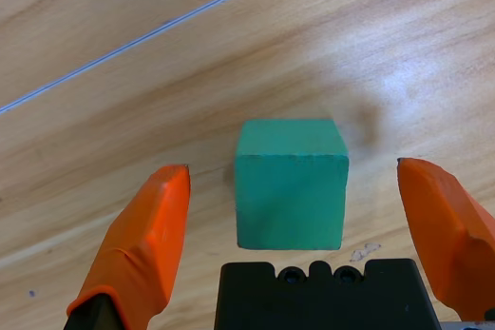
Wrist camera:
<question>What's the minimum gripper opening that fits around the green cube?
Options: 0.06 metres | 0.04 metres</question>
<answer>0.04 metres</answer>
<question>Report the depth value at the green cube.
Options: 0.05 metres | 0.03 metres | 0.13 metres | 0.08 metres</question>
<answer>0.13 metres</answer>
